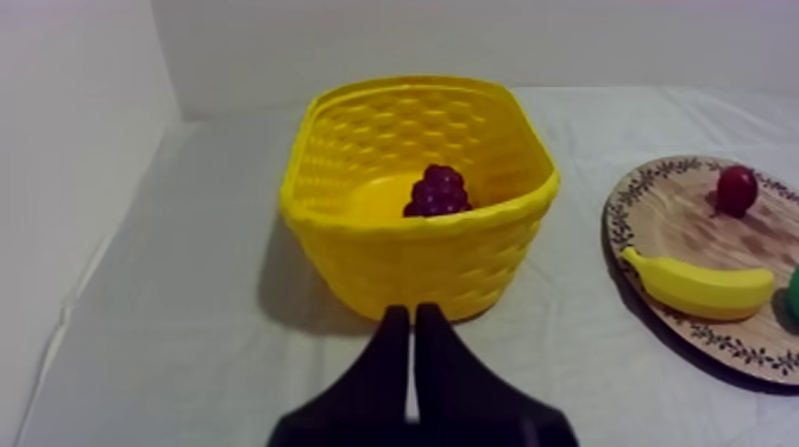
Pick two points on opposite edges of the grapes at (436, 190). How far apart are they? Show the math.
Physical span ≈ 4.6 cm
Endpoints: (411, 190), (465, 190)
Apparent span = 465 − 411 = 54 px
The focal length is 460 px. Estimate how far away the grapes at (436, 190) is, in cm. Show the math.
Depth = focal length × physical span / apparent span = 460 × 4.6 / 54 = 39.2 cm
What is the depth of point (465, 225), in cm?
27.2
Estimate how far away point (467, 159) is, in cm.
48.1
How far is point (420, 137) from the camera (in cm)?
48.3
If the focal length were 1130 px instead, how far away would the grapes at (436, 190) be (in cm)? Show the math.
Depth = focal length × physical span / apparent span = 1130 × 4.6 / 54 = 96.3 cm
